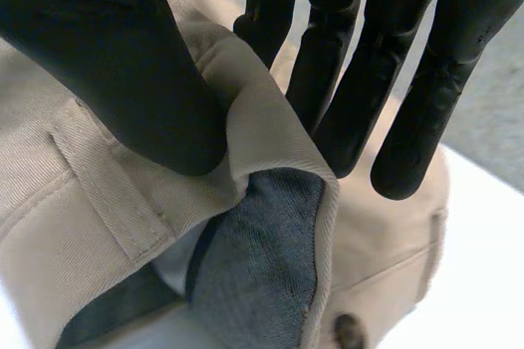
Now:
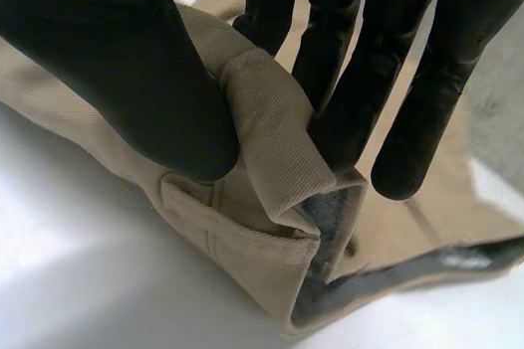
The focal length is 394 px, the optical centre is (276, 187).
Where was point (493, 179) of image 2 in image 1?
out of view
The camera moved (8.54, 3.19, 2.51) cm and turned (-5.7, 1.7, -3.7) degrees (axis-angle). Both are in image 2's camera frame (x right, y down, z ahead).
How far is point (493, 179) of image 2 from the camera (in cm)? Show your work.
Match in image 1: out of view, so can't triangulate
Depth by eye: about 58.8 cm
